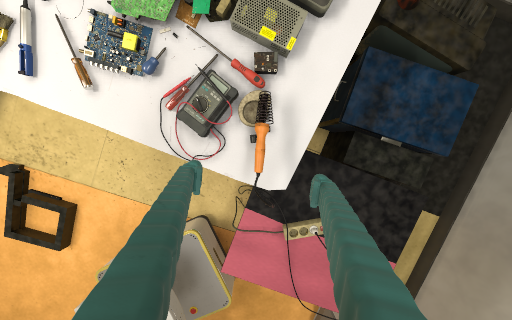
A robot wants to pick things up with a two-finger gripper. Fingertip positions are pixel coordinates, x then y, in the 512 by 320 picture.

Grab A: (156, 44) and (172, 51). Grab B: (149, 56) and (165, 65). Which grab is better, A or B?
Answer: B

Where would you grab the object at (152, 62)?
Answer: [[145, 58], [164, 70]]

